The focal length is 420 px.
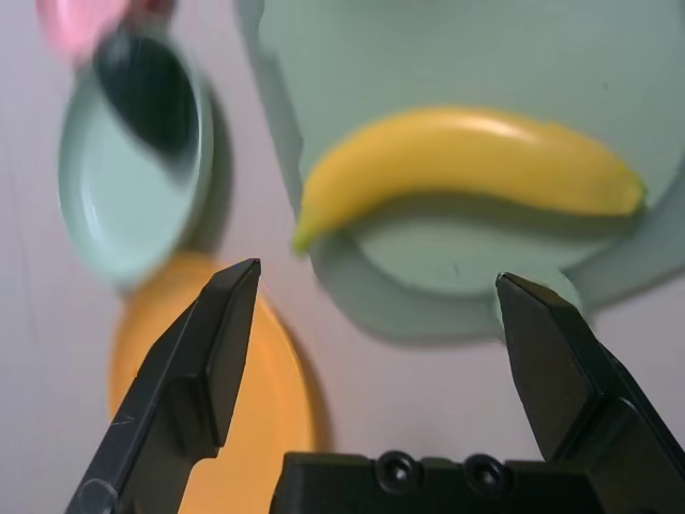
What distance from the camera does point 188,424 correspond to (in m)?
0.08

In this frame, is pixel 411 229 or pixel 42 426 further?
pixel 42 426

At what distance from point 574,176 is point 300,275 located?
15.0cm

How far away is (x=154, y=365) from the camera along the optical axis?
0.08 metres

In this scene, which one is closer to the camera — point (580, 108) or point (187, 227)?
point (580, 108)

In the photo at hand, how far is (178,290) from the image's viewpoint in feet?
1.00

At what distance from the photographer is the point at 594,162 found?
0.480ft

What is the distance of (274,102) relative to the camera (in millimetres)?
262

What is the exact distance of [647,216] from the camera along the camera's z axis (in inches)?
6.08

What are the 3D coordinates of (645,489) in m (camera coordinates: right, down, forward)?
(0.051, 0.039, 0.070)

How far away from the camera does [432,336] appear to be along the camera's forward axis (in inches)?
7.87

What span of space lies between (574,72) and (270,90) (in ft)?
0.56

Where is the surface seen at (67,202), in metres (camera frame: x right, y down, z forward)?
(-0.234, -0.048, 0.358)

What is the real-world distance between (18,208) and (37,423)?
23.8 centimetres

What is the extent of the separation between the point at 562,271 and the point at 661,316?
3.6 centimetres

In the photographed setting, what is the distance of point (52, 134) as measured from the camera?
1.422 ft

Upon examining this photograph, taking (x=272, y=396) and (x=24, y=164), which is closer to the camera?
(x=272, y=396)

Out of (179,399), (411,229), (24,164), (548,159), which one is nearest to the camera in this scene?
(179,399)

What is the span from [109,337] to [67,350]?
7.7 centimetres

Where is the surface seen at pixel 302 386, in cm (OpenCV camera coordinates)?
(-2.2, 7.1, 23.7)

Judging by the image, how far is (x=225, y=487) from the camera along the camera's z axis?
0.27m

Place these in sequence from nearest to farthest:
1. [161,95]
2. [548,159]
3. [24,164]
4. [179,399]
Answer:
[179,399] → [548,159] → [161,95] → [24,164]

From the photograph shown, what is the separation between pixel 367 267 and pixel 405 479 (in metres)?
0.16
